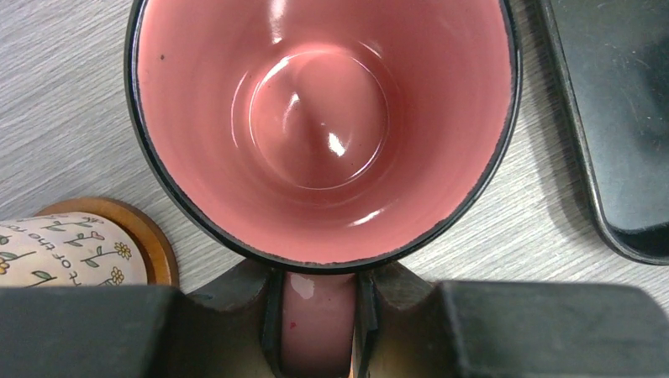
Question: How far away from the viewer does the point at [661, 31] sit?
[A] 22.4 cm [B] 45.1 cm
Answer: A

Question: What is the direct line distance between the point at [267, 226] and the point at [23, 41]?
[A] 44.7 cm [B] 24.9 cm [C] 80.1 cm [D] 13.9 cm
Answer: B

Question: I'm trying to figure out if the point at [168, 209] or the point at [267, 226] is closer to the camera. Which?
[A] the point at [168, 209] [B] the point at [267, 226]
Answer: B

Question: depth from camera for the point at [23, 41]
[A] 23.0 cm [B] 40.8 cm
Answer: A

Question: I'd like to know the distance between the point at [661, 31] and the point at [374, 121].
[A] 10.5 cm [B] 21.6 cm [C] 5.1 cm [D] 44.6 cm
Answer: B

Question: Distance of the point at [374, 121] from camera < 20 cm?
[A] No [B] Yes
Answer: B

